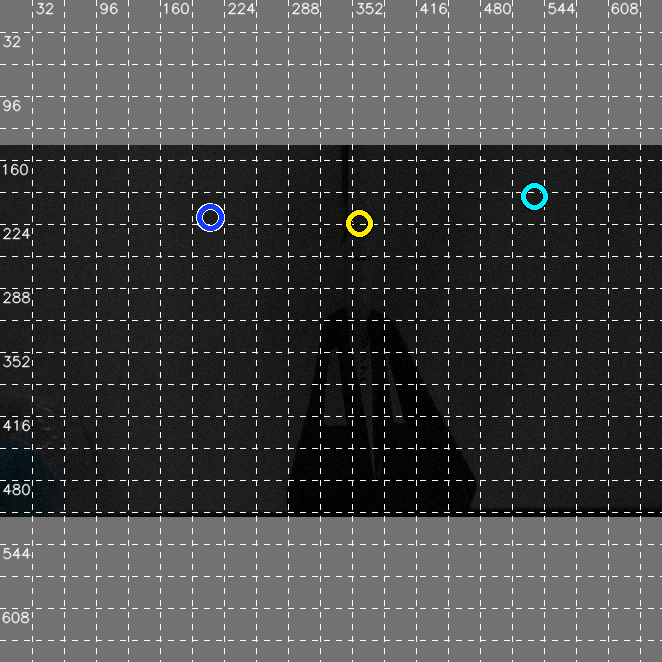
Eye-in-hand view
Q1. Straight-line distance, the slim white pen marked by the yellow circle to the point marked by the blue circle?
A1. 4.9 cm

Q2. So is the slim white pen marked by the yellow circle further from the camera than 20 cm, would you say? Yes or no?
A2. no

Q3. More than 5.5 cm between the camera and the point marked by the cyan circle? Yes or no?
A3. yes

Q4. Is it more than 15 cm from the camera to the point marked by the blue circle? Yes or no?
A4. no

